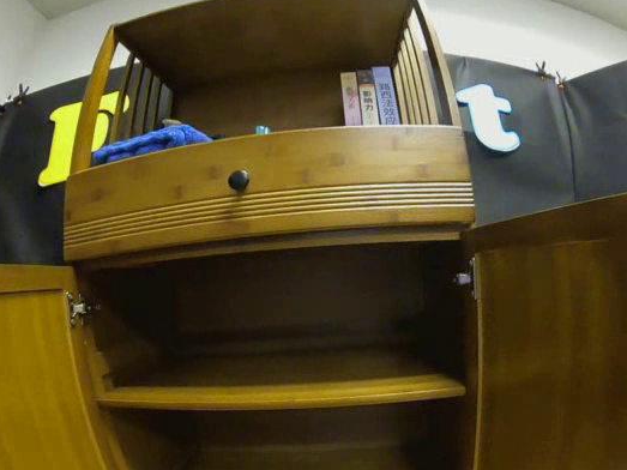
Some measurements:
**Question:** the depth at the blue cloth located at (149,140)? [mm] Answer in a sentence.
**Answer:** Relative to the camera, the blue cloth located at (149,140) sits at a depth of 521 mm.

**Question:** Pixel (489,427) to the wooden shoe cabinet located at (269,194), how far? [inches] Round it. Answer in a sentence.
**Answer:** The segment joining pixel (489,427) and the wooden shoe cabinet located at (269,194) has a length of 16 in.

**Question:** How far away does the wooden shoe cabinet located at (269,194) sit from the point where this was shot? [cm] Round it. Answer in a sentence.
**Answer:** The estimated depth of the wooden shoe cabinet located at (269,194) from the camera is 46 cm.

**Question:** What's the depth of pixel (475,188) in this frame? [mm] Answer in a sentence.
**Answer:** Relative to the camera, pixel (475,188) sits at a depth of 1016 mm.

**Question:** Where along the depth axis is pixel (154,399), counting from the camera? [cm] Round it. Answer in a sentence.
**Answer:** From the viewpoint of this photo, pixel (154,399) is 46 cm away.

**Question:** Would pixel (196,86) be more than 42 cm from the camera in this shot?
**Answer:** yep

